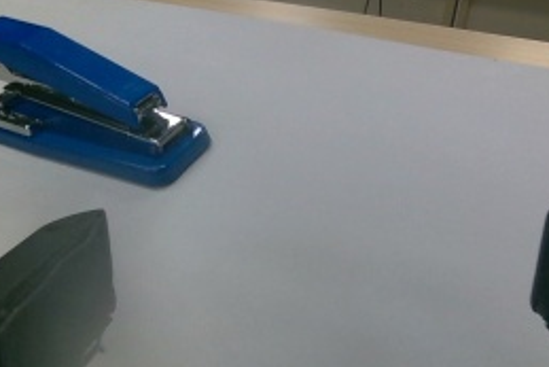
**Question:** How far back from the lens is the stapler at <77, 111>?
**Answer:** 24.1 cm

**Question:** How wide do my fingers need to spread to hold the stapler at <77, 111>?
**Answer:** 5.9 cm

